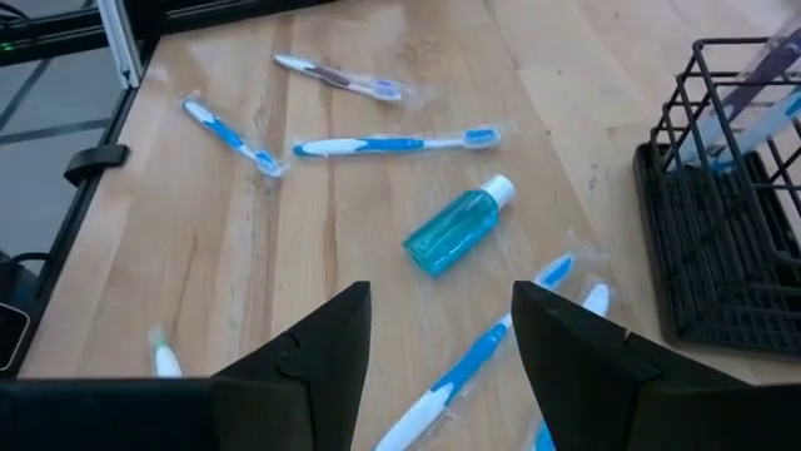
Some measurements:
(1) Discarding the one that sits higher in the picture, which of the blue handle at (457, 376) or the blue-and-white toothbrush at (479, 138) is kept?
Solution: the blue handle
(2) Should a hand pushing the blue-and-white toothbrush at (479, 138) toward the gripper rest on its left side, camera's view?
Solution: no
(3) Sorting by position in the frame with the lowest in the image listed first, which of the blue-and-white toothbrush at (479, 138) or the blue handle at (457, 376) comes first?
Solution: the blue handle
